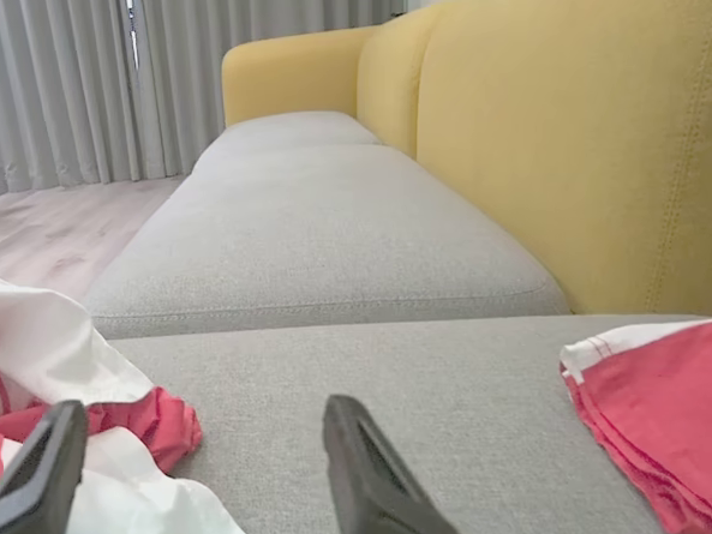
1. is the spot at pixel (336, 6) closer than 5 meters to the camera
yes
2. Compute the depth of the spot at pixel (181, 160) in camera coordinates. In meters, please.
That's 3.673 meters.
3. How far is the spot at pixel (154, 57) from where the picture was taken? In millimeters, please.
Roughly 3507 millimeters.
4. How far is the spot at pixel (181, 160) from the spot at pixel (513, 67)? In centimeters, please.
About 301.2 centimeters apart.
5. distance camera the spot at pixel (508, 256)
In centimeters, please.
I'd estimate 74.8 centimeters.
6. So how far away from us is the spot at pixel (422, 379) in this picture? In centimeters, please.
Somewhere near 38.1 centimeters.
